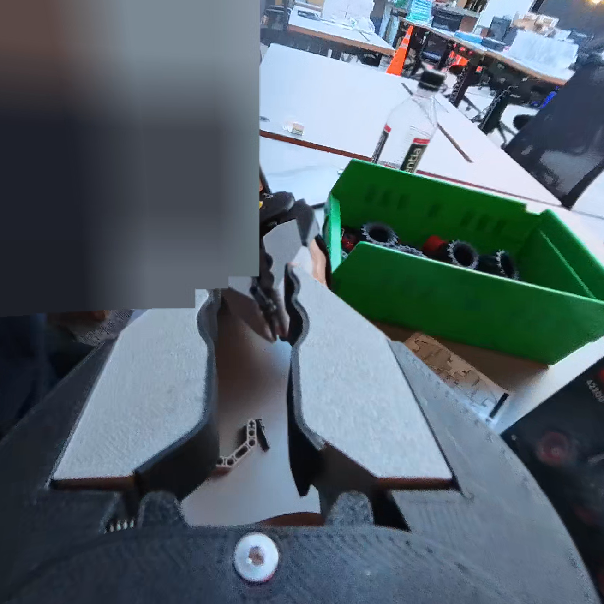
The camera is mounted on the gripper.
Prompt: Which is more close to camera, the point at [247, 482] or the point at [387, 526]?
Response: The point at [387, 526] is nearer the lens.

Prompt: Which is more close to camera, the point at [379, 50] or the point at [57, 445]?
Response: The point at [57, 445] is nearer the lens.

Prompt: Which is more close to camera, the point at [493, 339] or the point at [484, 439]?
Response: The point at [484, 439] is nearer the lens.

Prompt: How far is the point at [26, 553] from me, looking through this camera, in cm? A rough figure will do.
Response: 5 cm or so.

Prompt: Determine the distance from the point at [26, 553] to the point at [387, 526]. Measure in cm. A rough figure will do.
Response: Estimated: 6 cm.

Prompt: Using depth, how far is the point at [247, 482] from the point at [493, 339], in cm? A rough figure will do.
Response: They're about 32 cm apart.

